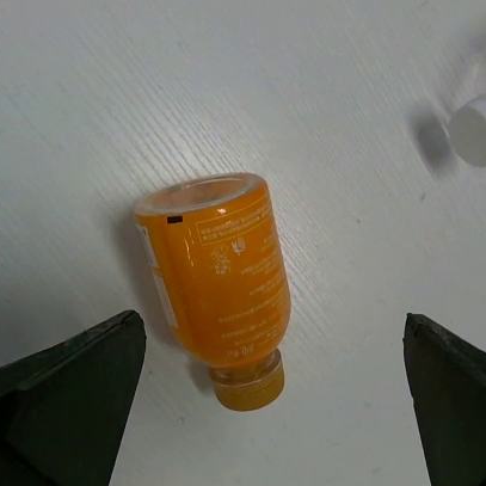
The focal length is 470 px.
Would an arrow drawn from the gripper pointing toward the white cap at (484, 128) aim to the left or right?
right
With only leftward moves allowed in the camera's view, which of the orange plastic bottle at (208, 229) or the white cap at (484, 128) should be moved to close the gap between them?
the white cap
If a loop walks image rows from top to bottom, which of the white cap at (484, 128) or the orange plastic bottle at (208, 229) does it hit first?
the white cap
